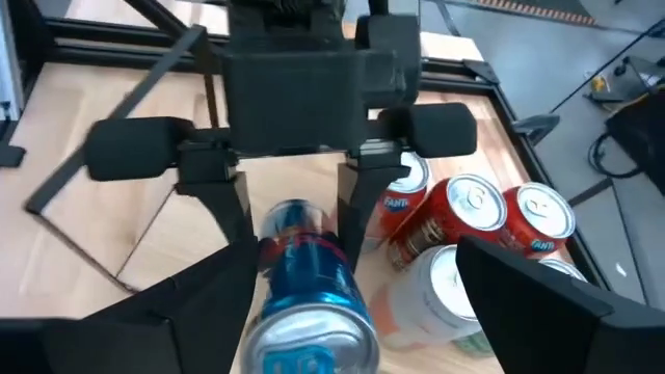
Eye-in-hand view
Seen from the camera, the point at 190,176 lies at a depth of 16.2 centimetres.
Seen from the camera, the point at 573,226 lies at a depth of 28.6 centimetres.
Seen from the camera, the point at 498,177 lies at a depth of 52.9 centimetres.
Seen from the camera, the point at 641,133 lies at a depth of 172.3 centimetres.
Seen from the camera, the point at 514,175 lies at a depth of 54.0 centimetres.
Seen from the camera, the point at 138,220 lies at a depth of 36.8 centimetres.
